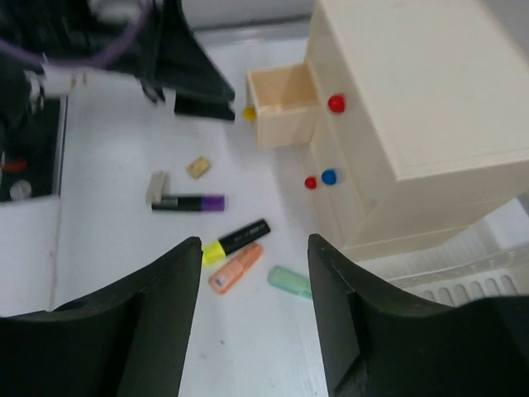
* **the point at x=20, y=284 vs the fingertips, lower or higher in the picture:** lower
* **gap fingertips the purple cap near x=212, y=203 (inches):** 13.0
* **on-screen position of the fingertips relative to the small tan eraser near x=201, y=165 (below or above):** below
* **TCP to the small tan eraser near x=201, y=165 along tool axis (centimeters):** 28.3
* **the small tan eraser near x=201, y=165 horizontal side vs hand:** left
